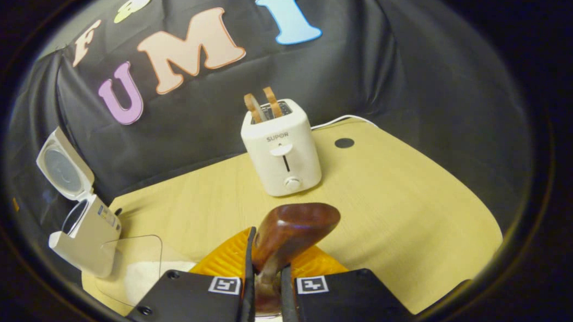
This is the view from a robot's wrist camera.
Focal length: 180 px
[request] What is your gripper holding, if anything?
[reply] It is holding a glossy, dark reddish-brown object that looks like a wooden handle.
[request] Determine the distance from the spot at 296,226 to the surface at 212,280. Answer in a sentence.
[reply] The Euclidean distance from the spot at 296,226 to the surface at 212,280 measures 5.2 centimetres.
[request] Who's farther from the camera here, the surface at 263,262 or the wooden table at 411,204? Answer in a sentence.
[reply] Of the surface at 263,262 and the wooden table at 411,204, the more distant from the viewpoint is the wooden table at 411,204.
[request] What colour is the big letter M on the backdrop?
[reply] Peach orange
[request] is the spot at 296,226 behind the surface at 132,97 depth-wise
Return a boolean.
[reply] False
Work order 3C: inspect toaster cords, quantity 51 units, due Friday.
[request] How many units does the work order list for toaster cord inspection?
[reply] 51 units
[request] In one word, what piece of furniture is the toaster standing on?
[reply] Table
